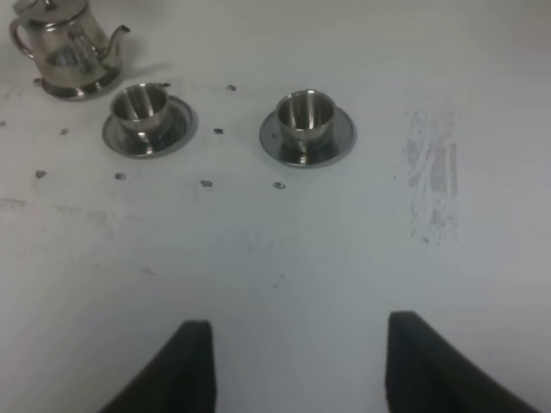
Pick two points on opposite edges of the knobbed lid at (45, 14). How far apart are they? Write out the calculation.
Real span ≈ 6.6 cm
Endpoints: (18, 14), (78, 14)
Apparent span = 78 - 18 = 60 px
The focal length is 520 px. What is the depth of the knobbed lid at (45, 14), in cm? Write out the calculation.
Distance from the camera = focal length · real span / apparent span = 520 · 6.6 / 60 = 57.2 cm
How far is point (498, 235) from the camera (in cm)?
43.3
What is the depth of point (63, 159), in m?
0.536
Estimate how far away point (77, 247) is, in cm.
46.0
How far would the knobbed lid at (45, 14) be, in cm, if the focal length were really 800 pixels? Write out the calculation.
Distance from the camera = focal length · real span / apparent span = 800 · 6.6 / 60 = 88.0 cm
